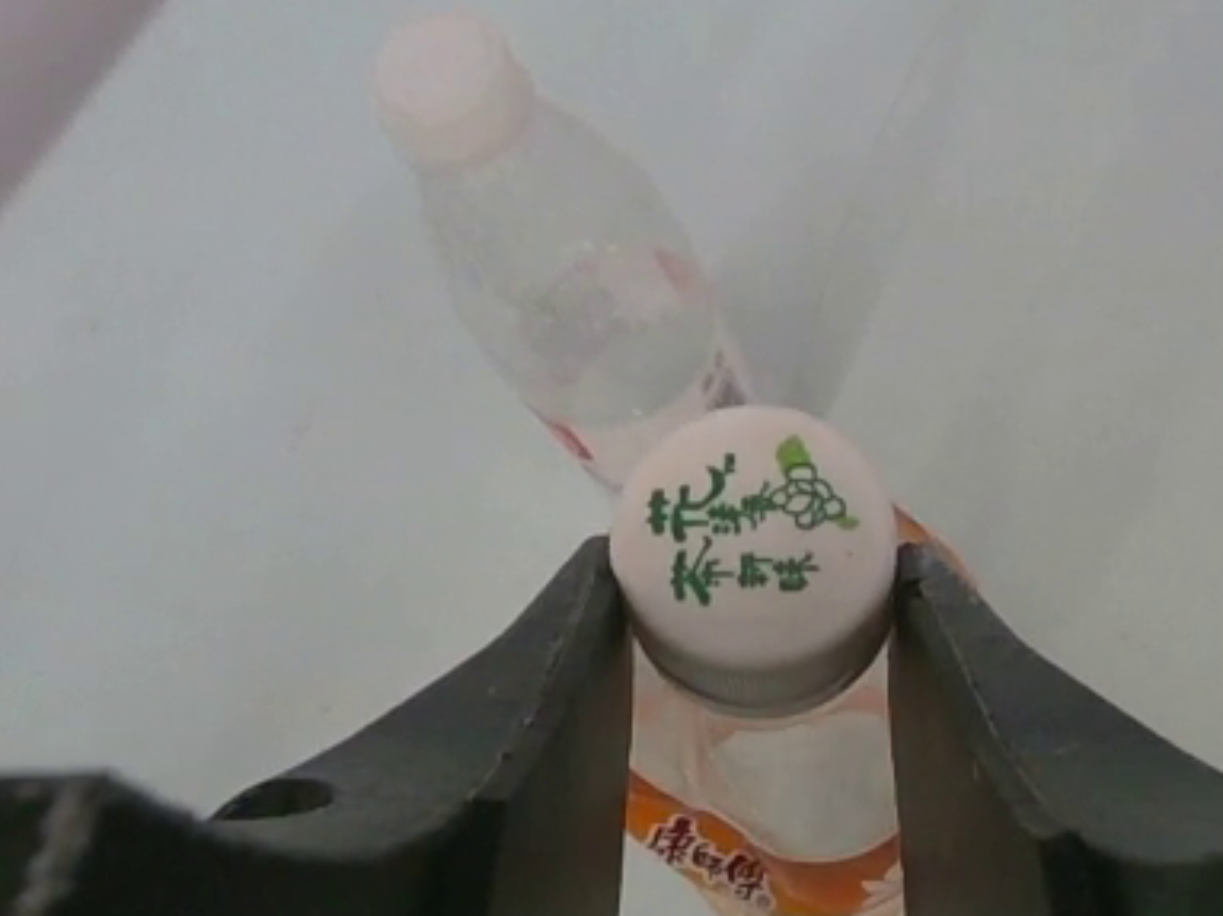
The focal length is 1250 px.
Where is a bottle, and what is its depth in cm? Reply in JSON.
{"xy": [579, 285], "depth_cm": 31.3}
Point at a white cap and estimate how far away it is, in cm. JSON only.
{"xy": [755, 518], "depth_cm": 12.9}
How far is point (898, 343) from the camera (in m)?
0.470
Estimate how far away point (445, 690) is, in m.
0.098
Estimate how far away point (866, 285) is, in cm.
48.5
